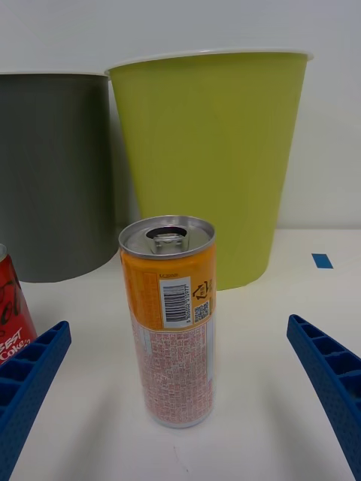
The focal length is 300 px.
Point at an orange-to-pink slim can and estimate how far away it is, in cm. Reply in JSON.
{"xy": [172, 319], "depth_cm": 15.0}
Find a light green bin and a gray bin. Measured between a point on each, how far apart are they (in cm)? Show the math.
Light green bin: at (210, 150), depth: about 25.7 cm
Gray bin: at (52, 172), depth: about 30.9 cm
Difference in the image plane: about 16.1 cm
Depth difference = 30.9 - 25.7 = 5.2 cm
Total distance = sqrt(difference in the image plane^2 + depth difference^2) = sqrt(16.1^2 + 5.2^2) = 16.9 cm
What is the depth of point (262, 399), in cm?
21.1
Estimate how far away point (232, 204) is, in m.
0.285
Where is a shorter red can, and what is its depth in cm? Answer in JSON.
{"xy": [13, 311], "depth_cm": 21.9}
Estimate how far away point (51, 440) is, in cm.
19.2
